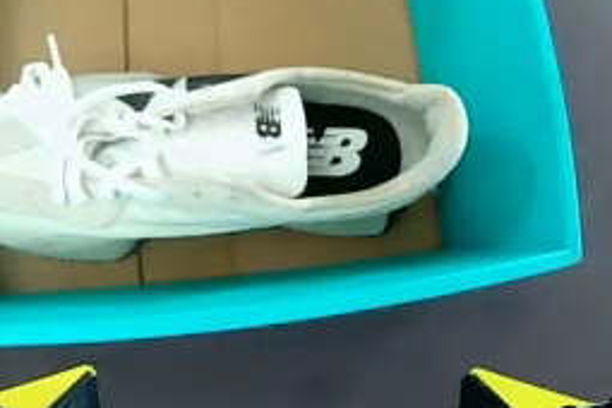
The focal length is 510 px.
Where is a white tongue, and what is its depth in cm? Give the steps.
Pixel: (246, 142)
Edge pixels: (164, 141), (306, 141)
Span in the image = 306 − 164 = 142 px
Actual span ≈ 6.5 cm
Depth = focal length × actual span / span in the image = 510 × 6.5 / 142 = 23.3 cm
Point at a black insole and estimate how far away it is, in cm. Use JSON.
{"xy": [354, 145], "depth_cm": 27.7}
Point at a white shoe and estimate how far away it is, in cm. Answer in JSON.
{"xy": [75, 169], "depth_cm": 22.3}
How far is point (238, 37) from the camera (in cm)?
33.3
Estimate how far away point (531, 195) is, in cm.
25.4
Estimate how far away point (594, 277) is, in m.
0.386
